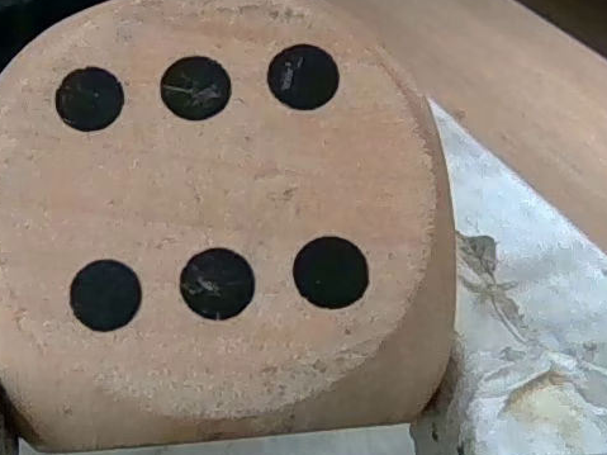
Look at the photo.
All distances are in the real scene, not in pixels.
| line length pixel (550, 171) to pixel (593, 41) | 0.39 m. |
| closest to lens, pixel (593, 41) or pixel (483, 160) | Pixel (483, 160). |
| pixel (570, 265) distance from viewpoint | 1.08 m. |
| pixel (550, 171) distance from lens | 1.23 m. |
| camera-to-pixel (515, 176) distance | 1.21 m. |
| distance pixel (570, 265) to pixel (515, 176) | 0.18 m. |
